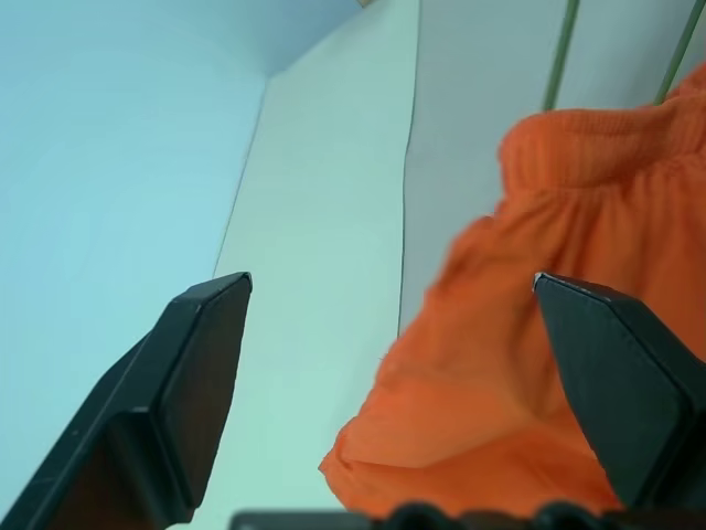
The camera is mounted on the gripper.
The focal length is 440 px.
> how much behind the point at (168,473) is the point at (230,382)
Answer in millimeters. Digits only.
23
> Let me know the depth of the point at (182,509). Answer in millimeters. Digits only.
70
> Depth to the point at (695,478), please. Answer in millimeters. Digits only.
62
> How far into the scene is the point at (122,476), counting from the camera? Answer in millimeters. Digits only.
60
